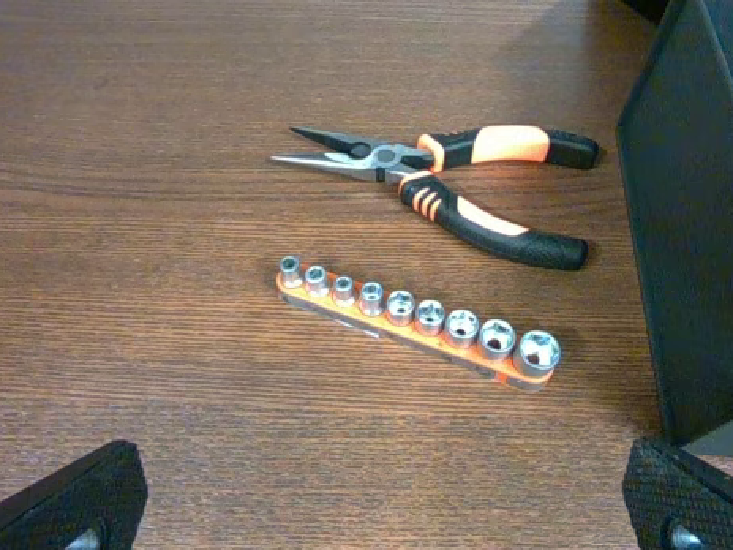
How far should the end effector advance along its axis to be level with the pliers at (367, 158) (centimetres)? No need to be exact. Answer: ~19 cm
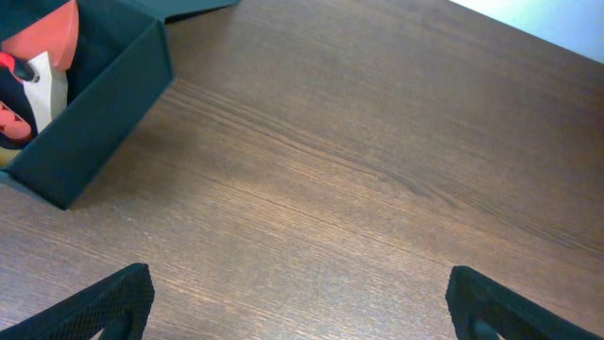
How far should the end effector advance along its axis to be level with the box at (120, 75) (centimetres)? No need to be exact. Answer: ~20 cm
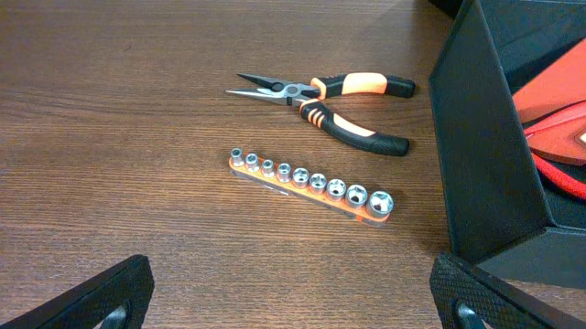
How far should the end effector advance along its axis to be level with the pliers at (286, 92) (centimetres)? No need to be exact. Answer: ~19 cm
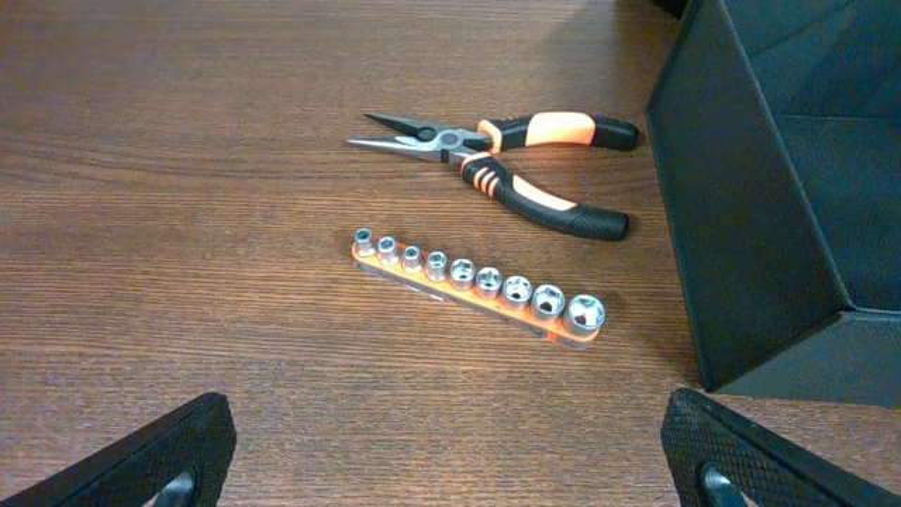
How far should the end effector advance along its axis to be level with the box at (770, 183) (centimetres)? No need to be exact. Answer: ~8 cm
